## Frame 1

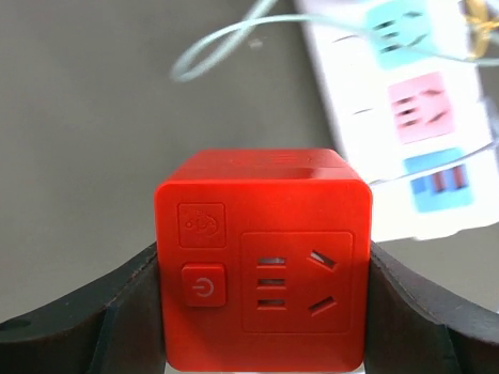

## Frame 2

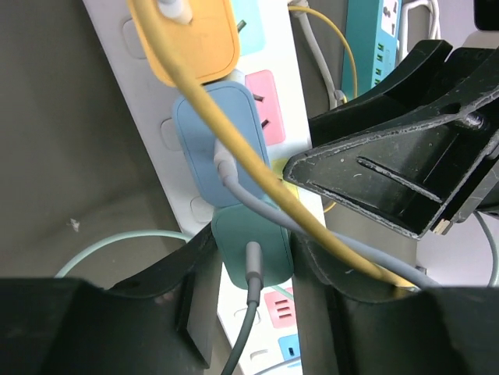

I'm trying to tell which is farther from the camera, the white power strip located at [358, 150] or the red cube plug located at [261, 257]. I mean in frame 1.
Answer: I think the white power strip.
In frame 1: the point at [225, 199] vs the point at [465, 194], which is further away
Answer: The point at [465, 194] is the more distant one.
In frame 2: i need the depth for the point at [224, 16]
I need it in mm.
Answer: 91 mm, roughly.
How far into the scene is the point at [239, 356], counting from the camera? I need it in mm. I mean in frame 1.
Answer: 118 mm, roughly.
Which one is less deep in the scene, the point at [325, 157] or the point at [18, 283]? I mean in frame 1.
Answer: Looks like the point at [325, 157].
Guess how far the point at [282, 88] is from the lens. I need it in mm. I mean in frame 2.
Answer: 135 mm.
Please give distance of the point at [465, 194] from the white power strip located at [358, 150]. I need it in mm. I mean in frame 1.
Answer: The distance is about 83 mm.
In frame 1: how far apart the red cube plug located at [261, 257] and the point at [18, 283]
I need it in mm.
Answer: Just about 183 mm.
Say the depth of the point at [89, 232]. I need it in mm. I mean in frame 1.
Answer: The point at [89, 232] sits about 240 mm away.
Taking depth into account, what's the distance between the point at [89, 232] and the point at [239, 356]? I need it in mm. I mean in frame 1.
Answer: roughly 152 mm
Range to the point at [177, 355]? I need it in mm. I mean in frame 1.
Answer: The point at [177, 355] sits about 119 mm away.
